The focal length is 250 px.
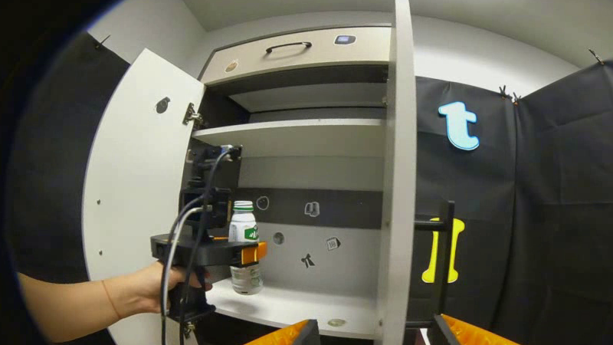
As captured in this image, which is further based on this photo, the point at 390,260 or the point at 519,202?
the point at 519,202

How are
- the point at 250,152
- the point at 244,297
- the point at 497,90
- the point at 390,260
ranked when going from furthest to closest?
the point at 497,90, the point at 250,152, the point at 244,297, the point at 390,260

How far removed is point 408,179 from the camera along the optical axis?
6.11 inches

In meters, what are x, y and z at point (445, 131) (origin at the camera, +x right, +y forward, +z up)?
(0.611, 0.976, 0.236)

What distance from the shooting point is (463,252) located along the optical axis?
830 mm

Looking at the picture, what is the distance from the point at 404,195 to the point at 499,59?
1.851 m

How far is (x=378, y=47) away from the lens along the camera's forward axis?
0.481m

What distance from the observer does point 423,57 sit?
1.159 m

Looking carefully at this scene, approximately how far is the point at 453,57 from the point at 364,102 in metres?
1.013

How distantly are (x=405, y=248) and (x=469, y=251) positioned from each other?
3.191ft

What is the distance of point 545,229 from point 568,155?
1.193ft

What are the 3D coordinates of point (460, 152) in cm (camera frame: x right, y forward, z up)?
(67.3, 93.7, 12.8)

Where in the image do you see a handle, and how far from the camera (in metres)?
(289,45), 0.556 metres

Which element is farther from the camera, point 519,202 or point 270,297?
point 519,202

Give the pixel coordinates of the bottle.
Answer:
(244, 236)

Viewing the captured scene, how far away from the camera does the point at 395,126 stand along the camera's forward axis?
16.6 centimetres

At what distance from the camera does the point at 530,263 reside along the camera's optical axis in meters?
0.616

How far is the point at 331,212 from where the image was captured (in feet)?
2.345

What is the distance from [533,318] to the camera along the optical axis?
47.2cm
